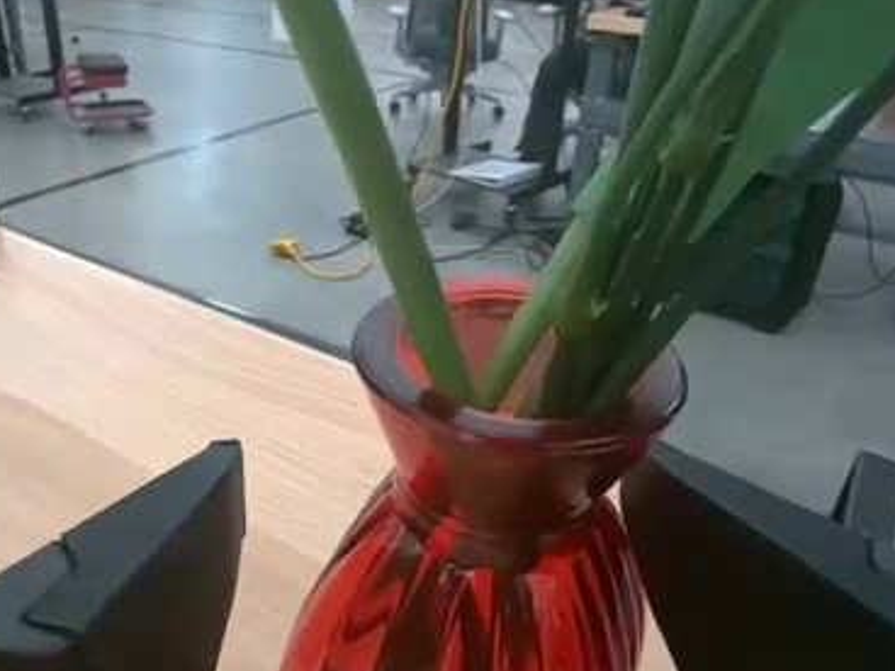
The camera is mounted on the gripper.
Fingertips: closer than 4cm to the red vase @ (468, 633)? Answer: Yes
